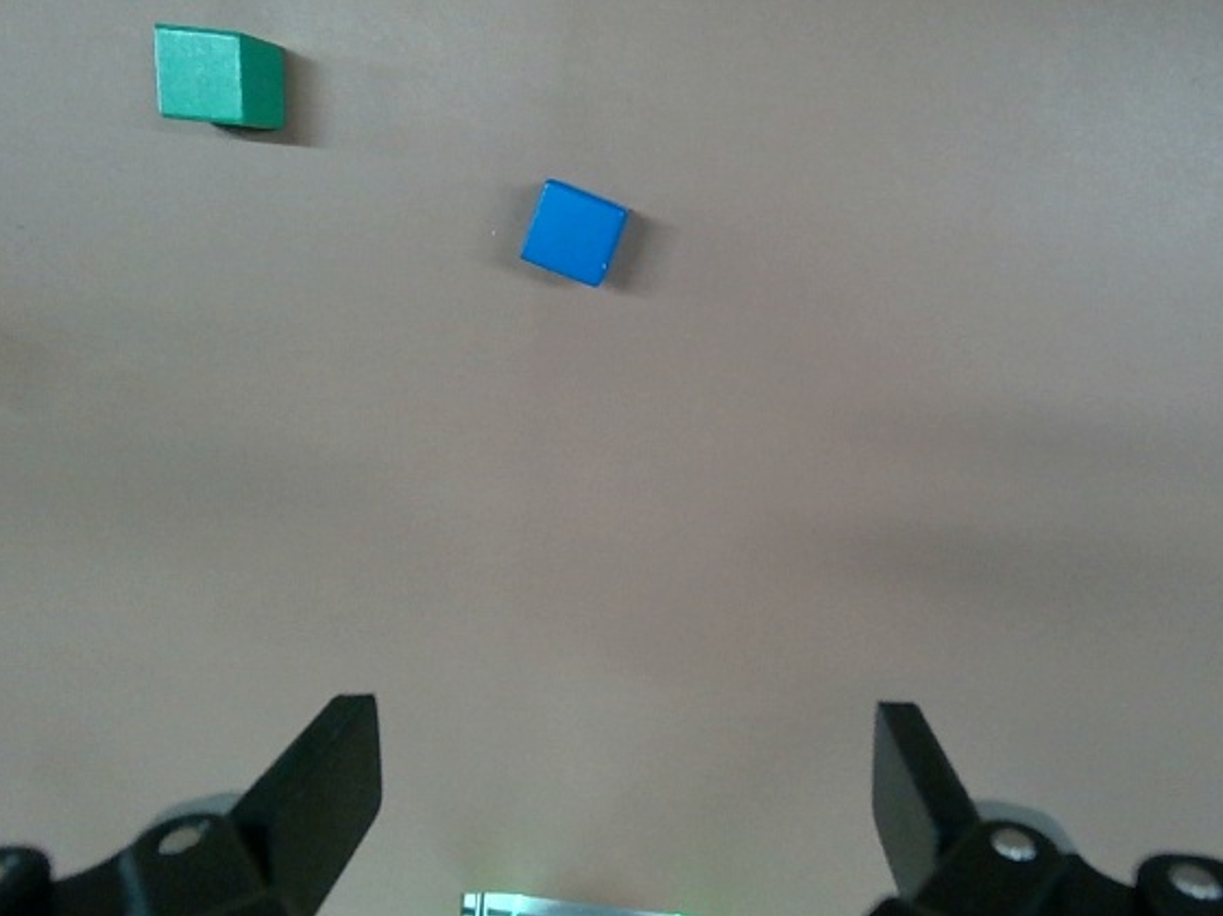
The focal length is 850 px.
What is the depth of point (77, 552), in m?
0.603
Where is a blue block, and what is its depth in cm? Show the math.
Position in the image: (578, 225)
Edge pixels: (558, 273), (589, 192)
Span in the image = √((589 - 558)² + (273 - 192)²) = 87 px
Physical span ≈ 5.2 cm
Depth = focal length · physical span / span in the image = 850 · 5.2 / 87 = 50.8 cm
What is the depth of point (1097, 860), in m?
0.668
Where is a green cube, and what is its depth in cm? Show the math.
Position in the image: (219, 77)
Edge pixels: (215, 122), (224, 31)
Span in the image = √((224 - 215)² + (122 - 31)²) = 91 px
Physical span ≈ 5.0 cm
Depth = focal length · physical span / span in the image = 850 · 5.0 / 91 = 46.7 cm
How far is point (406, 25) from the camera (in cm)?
51.6
